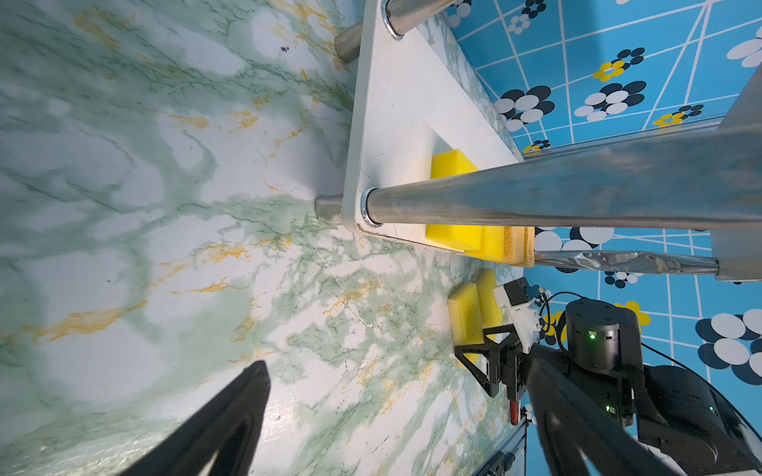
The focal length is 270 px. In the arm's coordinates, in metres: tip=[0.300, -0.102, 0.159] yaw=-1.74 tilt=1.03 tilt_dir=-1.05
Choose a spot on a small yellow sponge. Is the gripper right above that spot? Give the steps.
Small yellow sponge: at (461, 237)
Spot straight below the gripper: (225, 315)
Offset right in the picture ≈ 0.170 m
Offset up in the picture ≈ 0.053 m
Picture right, in the arm's axes = (cos(yaw), sin(yaw)) = (cos(-1.74), sin(-1.74)) = (-0.168, -0.986)
Picture up, in the arm's axes = (-sin(yaw), cos(yaw)) = (0.986, -0.168)
Move = offset right * picture right + offset up * picture up = 0.170 * (-0.168, -0.986) + 0.053 * (0.986, -0.168) = (0.024, -0.177) m
Goal = tip + move = (0.300, -0.102) + (0.024, -0.177) = (0.324, -0.279) m
Distance to move = sqrt(0.024^2 + (-0.177)^2) = 0.179 m
Lined up (within 0.02 m)? 0.179 >= 0.02, so no
